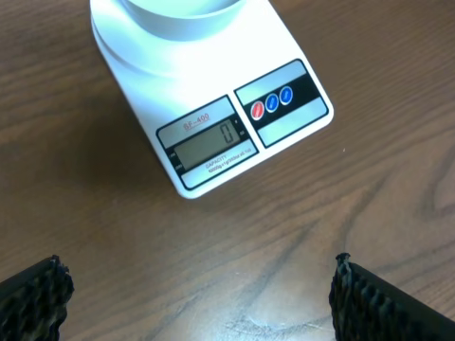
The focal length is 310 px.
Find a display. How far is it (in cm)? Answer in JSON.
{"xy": [218, 137], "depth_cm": 25.0}
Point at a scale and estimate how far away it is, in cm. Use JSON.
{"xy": [214, 75], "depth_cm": 25.4}
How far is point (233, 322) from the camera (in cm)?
24.0
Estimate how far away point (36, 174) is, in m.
0.252
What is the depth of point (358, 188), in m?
0.268
